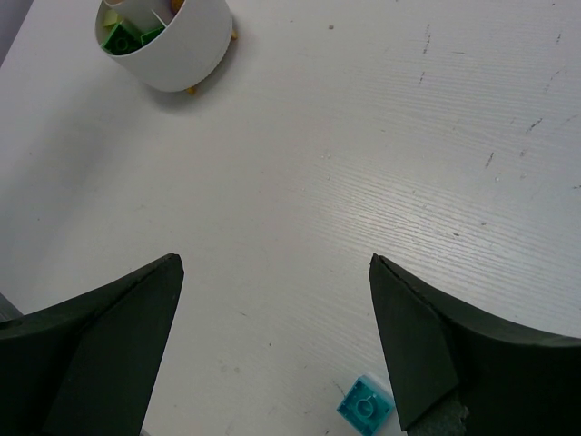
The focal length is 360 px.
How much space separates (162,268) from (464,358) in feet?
0.330

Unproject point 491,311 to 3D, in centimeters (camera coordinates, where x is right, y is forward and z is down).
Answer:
(15.2, 26.7, 6.7)

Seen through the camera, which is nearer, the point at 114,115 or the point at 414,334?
the point at 414,334

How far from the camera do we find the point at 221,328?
35.9 centimetres

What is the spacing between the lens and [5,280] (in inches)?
21.02

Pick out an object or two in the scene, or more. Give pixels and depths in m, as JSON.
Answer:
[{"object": "small cyan lego", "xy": [368, 403], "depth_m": 0.269}]

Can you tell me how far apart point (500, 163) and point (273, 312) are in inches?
9.35

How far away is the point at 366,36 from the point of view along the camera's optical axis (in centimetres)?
37.3

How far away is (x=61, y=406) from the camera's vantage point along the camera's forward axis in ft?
0.238

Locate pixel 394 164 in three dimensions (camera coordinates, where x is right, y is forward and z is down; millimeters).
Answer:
(95, 327, -54)

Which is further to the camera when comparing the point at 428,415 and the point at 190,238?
the point at 190,238

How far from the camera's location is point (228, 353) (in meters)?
0.349

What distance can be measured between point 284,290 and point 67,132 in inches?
18.19

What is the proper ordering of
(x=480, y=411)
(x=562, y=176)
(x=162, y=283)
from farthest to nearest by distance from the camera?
(x=562, y=176) → (x=162, y=283) → (x=480, y=411)

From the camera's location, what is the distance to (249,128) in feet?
1.339

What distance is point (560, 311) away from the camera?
0.820ft

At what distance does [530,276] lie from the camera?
0.262 meters

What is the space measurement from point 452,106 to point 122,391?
32.9 cm
